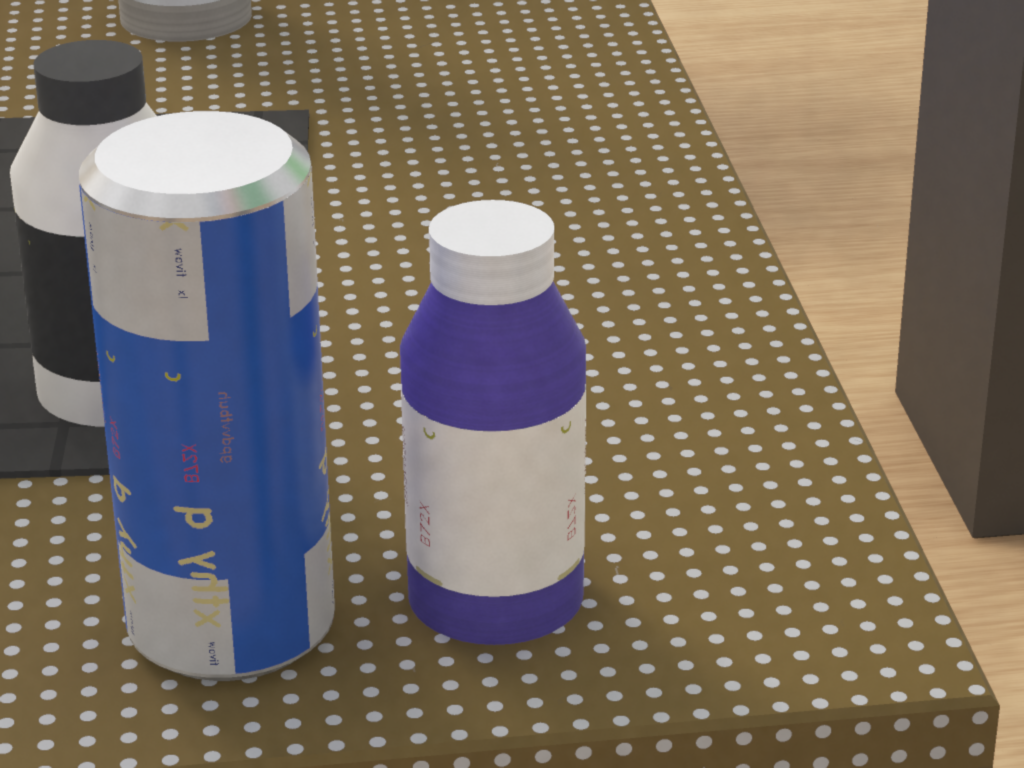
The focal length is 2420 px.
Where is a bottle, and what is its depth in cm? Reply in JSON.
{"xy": [494, 432], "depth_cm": 58.2}
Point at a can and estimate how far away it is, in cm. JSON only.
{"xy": [212, 389], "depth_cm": 55.4}
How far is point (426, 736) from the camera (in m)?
0.582
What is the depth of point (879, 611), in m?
0.625
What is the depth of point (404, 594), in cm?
63.3
